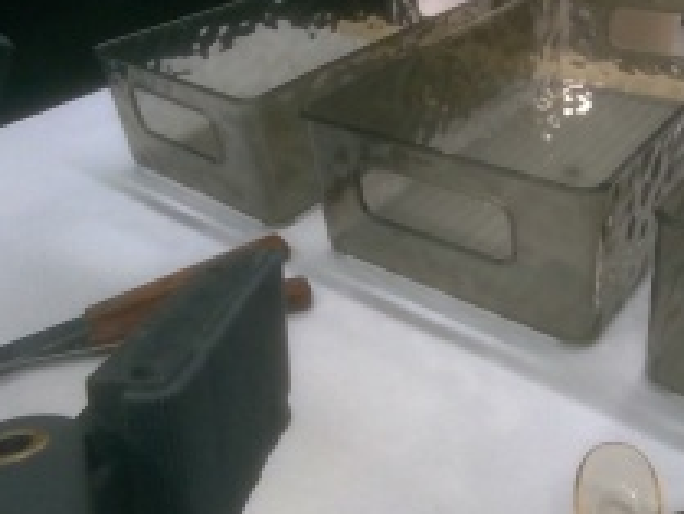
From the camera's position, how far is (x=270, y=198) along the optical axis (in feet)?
1.28

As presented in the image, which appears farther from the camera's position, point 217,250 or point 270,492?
point 217,250

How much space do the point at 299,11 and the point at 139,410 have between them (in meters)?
0.52

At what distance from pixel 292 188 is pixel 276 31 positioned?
0.642 ft

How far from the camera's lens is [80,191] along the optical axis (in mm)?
471

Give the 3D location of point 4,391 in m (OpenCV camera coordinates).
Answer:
(-0.141, 0.057, 0.326)

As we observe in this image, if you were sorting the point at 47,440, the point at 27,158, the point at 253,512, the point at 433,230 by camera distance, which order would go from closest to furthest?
1. the point at 47,440
2. the point at 253,512
3. the point at 433,230
4. the point at 27,158

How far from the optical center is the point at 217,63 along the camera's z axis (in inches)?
20.27

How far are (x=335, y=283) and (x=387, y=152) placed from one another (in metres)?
0.08

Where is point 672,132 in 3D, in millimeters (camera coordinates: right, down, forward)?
(138, -52, 280)

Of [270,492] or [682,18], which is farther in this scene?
[682,18]

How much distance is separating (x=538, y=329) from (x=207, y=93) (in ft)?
0.67

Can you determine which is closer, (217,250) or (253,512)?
(253,512)

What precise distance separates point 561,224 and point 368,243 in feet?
0.38

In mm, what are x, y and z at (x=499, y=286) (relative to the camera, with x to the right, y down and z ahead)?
(68, 13, 298)

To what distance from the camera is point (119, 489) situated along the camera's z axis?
0.233ft

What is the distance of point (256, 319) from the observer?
3.51 inches

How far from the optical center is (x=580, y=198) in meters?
0.24

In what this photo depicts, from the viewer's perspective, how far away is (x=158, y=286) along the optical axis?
353mm

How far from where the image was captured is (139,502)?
0.07 m

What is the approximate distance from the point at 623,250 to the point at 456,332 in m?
0.08

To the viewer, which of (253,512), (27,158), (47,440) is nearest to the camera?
(47,440)

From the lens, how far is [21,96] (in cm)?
134.2
